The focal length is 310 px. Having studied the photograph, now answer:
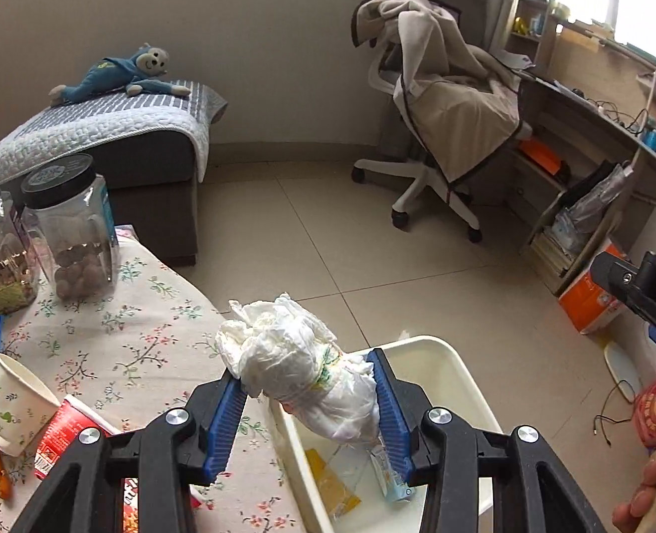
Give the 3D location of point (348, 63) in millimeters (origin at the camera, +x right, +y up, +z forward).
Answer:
(96, 830, 1059)

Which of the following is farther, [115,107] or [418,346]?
[115,107]

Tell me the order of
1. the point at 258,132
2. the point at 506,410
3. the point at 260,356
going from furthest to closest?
1. the point at 258,132
2. the point at 506,410
3. the point at 260,356

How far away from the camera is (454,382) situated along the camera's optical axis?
0.335 m

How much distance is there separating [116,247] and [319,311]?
467 mm

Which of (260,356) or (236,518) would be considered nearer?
(260,356)

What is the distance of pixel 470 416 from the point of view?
30.6cm

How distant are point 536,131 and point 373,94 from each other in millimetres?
840

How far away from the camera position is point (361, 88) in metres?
1.159

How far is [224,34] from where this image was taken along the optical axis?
0.806 m

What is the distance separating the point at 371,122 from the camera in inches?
50.99

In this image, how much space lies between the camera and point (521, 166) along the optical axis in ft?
4.001

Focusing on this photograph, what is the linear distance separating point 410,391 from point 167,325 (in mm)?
292

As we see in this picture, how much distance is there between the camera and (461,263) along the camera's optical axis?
962 mm

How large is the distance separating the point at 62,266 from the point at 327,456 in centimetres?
47.4

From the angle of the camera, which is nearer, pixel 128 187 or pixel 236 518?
pixel 236 518

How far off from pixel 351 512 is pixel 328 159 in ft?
4.253

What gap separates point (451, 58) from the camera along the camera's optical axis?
739 mm

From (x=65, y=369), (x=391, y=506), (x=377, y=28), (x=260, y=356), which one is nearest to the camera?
(x=260, y=356)

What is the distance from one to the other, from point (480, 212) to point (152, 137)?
1.337 m

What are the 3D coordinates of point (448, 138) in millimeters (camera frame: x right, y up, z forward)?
(327, 346, 734)

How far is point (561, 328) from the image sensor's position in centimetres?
83.4

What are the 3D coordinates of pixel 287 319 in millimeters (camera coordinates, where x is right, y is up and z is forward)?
(-14, -18, 104)
